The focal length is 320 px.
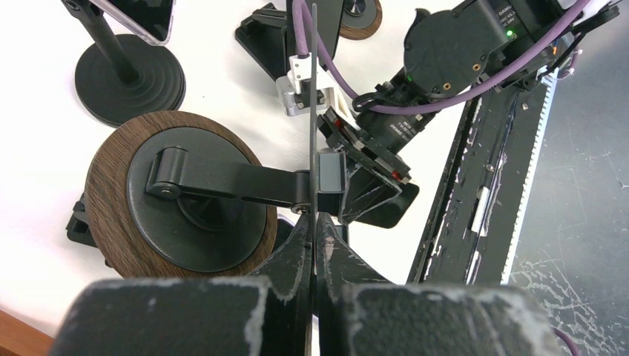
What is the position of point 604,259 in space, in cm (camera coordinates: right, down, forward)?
(45.0, 12.8, 50.3)

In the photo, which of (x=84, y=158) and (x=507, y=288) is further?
(x=84, y=158)

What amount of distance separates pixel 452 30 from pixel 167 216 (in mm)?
208

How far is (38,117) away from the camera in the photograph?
1.113 feet

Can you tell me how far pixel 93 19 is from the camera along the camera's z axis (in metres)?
0.25

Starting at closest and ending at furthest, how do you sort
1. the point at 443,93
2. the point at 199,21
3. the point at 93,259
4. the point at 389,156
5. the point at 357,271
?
the point at 357,271 → the point at 443,93 → the point at 389,156 → the point at 93,259 → the point at 199,21

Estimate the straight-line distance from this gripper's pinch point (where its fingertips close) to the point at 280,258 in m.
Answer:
0.06

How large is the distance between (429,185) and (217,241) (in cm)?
36.8

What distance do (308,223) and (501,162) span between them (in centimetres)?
45.7

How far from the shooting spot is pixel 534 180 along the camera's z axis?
494mm

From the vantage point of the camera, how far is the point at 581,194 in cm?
51.4

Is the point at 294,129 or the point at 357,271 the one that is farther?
the point at 294,129

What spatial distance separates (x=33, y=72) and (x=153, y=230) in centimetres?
35.8

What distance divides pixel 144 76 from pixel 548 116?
600 millimetres

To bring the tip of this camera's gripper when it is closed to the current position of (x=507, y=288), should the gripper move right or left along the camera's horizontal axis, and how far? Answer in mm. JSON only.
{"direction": "right", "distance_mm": 22}

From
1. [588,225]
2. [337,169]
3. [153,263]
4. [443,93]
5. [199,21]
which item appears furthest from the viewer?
[588,225]

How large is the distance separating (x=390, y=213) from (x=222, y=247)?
0.29 meters

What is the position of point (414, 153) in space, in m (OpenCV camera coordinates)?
(0.133, -0.036, 0.450)

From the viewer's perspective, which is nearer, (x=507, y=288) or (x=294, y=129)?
(x=507, y=288)

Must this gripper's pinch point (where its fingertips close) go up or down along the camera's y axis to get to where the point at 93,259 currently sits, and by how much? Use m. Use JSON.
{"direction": "down", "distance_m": 0.065}

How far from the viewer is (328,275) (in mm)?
78

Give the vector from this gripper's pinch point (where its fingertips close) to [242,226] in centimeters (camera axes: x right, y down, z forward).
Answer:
(-3.4, 0.4, 0.2)

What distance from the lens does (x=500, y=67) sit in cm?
25.8

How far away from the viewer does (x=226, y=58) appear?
40.3 centimetres

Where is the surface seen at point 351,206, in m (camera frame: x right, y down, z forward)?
(0.034, 0.029, 0.343)

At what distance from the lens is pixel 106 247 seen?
0.12 meters

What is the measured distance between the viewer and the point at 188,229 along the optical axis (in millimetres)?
133
